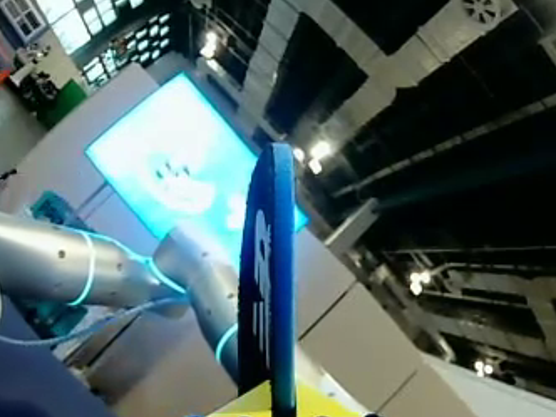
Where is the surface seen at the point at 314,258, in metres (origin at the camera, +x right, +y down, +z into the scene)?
(0.220, 0.307, 2.148)

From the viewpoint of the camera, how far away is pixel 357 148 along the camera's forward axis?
8051mm

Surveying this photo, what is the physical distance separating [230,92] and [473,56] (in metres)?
7.001

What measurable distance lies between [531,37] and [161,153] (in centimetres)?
534.3

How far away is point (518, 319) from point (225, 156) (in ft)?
26.199

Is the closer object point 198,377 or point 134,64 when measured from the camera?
point 198,377

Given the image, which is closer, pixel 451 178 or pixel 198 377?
pixel 198 377

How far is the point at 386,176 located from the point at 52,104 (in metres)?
8.587

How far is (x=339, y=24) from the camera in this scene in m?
6.176

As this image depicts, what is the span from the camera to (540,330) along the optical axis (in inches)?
237.97

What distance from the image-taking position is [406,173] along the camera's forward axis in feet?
24.009

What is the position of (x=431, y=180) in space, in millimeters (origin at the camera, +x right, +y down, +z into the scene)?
(3177, -647, 6898)

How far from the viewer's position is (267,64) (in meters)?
8.401

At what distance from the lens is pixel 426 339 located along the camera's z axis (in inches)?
339.95

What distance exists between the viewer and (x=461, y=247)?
23.066 feet

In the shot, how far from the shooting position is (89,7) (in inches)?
281.60

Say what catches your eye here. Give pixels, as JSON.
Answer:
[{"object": "insole", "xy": [280, 290]}]

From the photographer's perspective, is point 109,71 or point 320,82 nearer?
point 320,82
